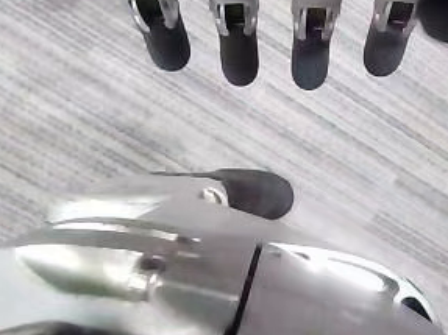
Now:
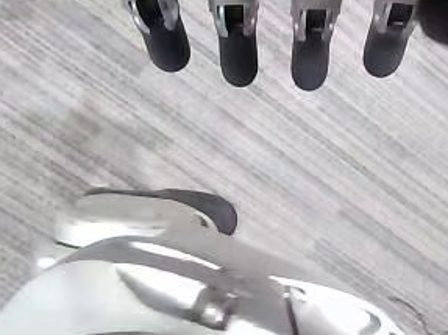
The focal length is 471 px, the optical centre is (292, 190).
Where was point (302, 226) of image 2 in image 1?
[358, 198]
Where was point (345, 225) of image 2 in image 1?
[403, 194]
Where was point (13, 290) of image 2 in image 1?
hidden
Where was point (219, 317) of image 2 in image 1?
moved
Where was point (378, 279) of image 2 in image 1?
[440, 248]
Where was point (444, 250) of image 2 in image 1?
out of view
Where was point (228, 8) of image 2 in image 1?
on the gripper
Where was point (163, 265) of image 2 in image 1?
moved
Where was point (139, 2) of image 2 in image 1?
on the gripper
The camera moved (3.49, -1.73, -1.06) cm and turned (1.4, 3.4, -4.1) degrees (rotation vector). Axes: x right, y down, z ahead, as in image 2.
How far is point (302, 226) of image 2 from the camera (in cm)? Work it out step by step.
Match in image 1: (358, 198)
Lens distortion: small
With the camera's turn undone = (358, 198) rotated by (-1.4, -3.4, 4.1) degrees = (329, 213)
Disparity in x = 329 - 302 = 27 px
Pixels from centre = 329 - 292 = 37 px
Depth = (focal length * move right - pixels from centre * move ahead) / disparity = (471 * 3.49 - 37 * (-1.06)) / 27 = (1643.79 - (-39.22)) / 27 = 1683.01 / 27 = 62.3 cm
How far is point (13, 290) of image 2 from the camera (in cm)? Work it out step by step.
Match in image 1: hidden, so can't triangulate
Depth ≈ 53.0 cm
